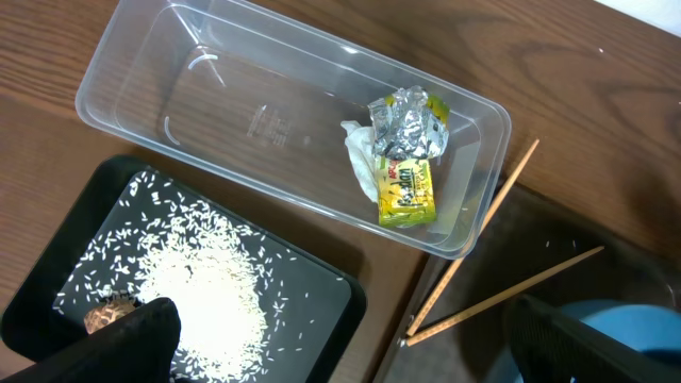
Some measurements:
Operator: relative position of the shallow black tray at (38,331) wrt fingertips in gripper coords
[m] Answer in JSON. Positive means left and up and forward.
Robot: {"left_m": 0.277, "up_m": -0.179, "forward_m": 0.153}
